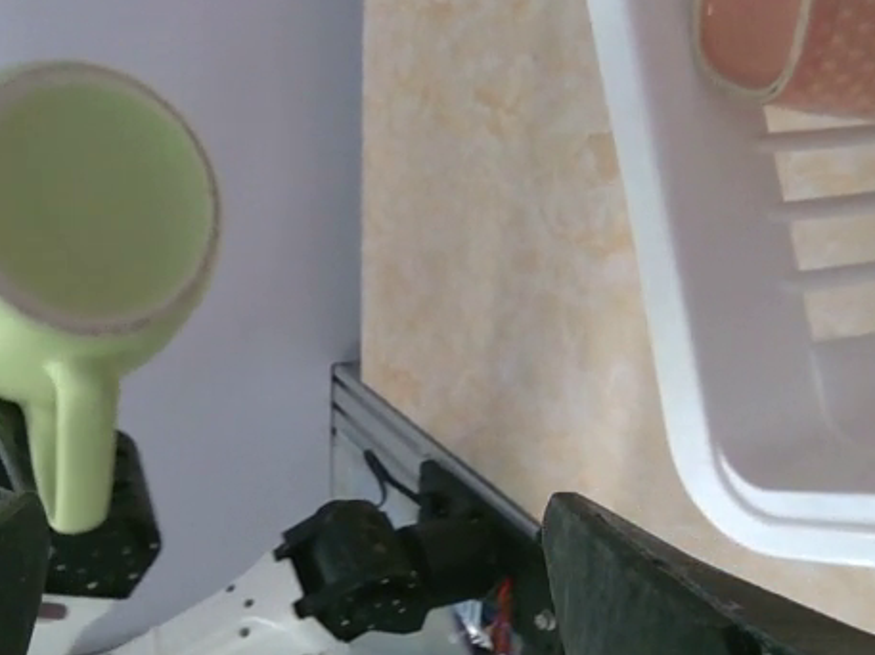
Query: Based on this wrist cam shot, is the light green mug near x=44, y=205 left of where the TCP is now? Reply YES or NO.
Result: YES.
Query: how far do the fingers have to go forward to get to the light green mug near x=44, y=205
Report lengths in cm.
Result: ~5.3 cm.
